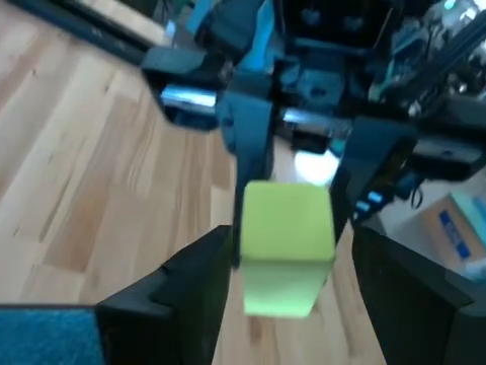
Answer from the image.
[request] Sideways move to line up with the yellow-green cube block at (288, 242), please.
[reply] left by 0.4 cm
